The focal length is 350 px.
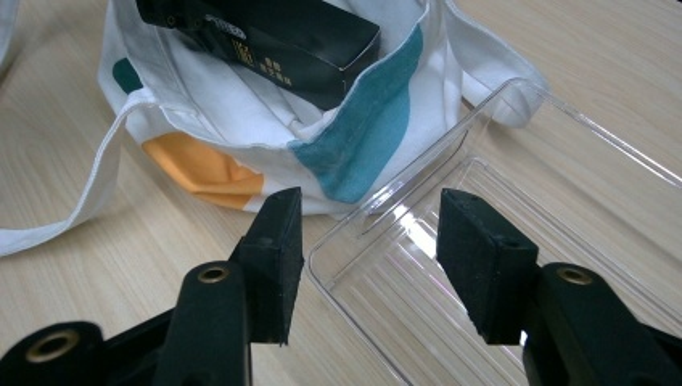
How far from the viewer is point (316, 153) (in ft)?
0.56

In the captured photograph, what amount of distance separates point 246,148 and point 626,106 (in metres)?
0.30

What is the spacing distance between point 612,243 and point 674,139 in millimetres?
113

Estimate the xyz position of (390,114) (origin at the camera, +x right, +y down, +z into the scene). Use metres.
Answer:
(0.028, -0.044, 0.200)

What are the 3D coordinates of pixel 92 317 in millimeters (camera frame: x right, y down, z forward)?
(-151, 76, 211)

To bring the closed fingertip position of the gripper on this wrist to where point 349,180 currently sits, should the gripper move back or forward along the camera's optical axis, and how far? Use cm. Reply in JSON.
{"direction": "forward", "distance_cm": 8.0}

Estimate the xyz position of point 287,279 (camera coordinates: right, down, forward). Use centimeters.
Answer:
(-1.2, 1.9, 7.7)

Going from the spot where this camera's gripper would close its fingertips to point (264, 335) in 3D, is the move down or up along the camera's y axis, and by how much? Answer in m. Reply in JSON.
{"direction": "down", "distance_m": 0.025}

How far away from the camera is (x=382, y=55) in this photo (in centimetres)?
24.9

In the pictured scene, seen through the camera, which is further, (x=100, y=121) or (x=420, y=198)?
(x=100, y=121)

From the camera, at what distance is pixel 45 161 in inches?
10.32

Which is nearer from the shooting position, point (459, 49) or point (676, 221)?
point (459, 49)

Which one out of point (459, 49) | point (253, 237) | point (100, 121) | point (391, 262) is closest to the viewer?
point (253, 237)

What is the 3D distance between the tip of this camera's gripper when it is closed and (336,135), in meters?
0.07

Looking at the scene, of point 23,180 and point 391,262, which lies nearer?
point 391,262

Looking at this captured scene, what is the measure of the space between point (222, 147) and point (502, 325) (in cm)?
15.7

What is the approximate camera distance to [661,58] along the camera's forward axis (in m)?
0.30

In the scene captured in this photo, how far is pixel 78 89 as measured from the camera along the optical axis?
29.5 centimetres

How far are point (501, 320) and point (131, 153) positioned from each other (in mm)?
277

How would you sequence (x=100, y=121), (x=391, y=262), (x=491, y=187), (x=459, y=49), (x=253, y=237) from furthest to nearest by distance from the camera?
(x=100, y=121) → (x=491, y=187) → (x=391, y=262) → (x=459, y=49) → (x=253, y=237)

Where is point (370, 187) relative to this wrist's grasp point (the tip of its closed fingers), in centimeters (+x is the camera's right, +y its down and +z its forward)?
(0.8, -1.0, 8.7)

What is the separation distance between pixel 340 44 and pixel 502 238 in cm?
19.3

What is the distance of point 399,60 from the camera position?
0.17 metres

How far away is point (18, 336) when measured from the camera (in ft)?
0.68

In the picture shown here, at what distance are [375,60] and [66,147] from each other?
244 mm

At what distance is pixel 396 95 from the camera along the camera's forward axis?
199mm

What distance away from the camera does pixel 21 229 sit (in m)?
0.24
